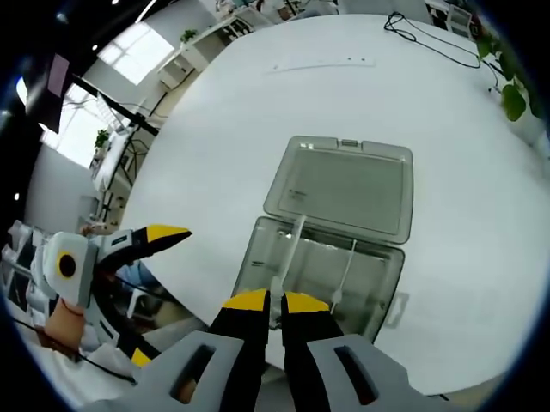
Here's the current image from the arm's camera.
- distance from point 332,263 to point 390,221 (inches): 3.2
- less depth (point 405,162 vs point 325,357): point 325,357
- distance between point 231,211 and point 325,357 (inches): 10.1
